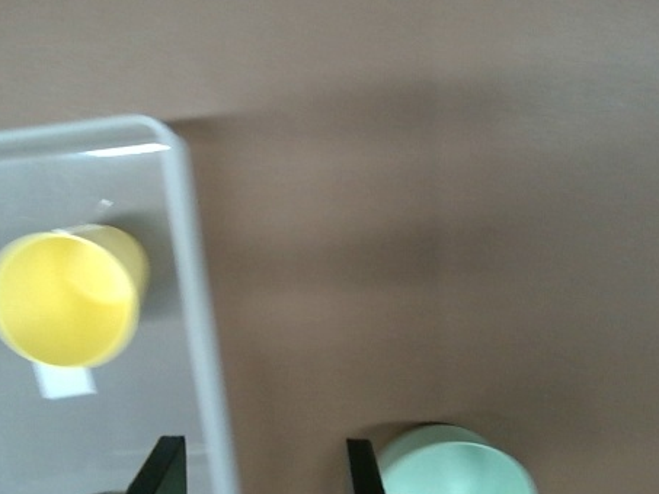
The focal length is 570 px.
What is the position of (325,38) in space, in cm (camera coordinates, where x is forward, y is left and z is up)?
(35.8, 0.3, 13.0)

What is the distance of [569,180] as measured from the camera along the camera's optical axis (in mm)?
393

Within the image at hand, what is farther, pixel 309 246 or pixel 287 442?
pixel 287 442

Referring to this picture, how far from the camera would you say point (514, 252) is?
40.0 centimetres

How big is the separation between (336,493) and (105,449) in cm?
17.9

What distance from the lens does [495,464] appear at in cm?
42.8

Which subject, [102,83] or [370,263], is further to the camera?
[370,263]

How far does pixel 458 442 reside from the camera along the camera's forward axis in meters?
0.401

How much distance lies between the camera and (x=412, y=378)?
414 millimetres

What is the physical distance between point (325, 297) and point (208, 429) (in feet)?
0.436

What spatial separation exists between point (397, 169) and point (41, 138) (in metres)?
0.231

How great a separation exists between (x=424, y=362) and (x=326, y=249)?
0.368 feet

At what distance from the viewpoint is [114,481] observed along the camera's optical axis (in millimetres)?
408

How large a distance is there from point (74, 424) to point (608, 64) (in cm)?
44.3

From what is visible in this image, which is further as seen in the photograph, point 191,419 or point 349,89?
point 191,419

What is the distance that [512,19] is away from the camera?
0.367 metres

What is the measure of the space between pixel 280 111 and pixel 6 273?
7.40 inches

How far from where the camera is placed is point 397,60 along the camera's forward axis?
1.198ft

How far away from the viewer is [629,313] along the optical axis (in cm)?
41.9

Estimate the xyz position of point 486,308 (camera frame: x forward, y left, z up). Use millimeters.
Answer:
(408, -112, -45)

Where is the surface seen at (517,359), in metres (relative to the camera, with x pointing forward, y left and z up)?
(0.419, -0.138, -0.083)
